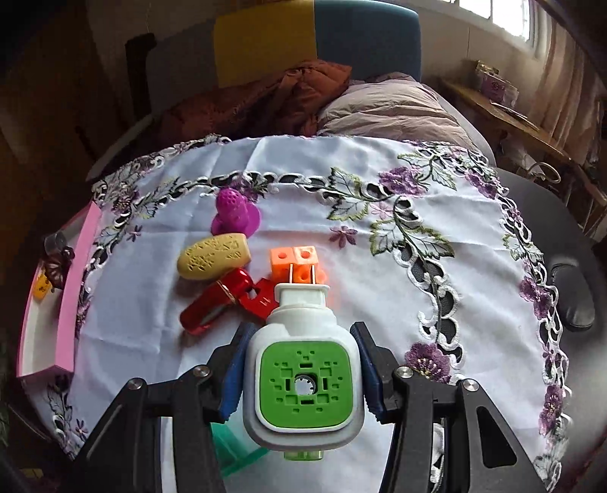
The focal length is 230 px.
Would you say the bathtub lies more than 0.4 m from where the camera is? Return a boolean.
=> No bathtub in this image
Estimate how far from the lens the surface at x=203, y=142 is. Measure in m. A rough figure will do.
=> ~0.39 m
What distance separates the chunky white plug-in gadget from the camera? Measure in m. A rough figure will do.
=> ~0.08 m
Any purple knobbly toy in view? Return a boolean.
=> True
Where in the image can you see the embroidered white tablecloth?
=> x=379, y=265
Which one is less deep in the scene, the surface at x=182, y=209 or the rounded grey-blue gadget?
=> Not visible
